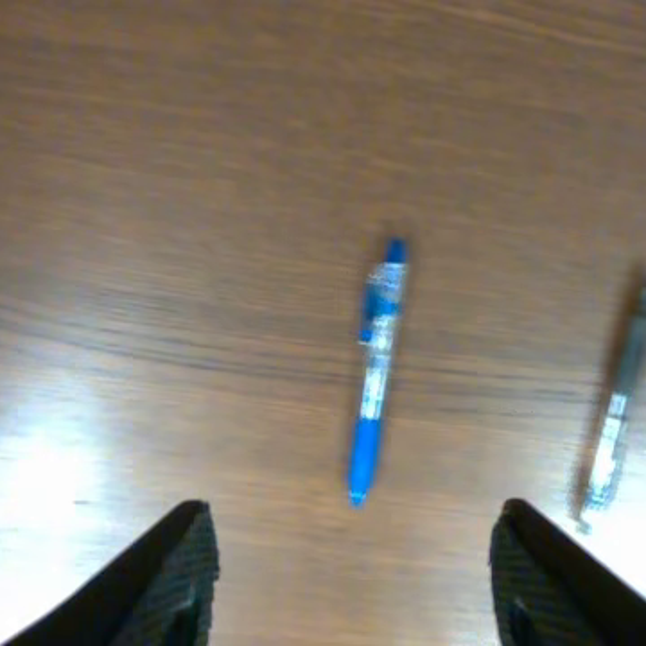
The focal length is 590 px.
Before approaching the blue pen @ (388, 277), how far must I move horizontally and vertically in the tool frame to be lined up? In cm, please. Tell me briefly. Move 1.2 cm to the right and 2.3 cm down.
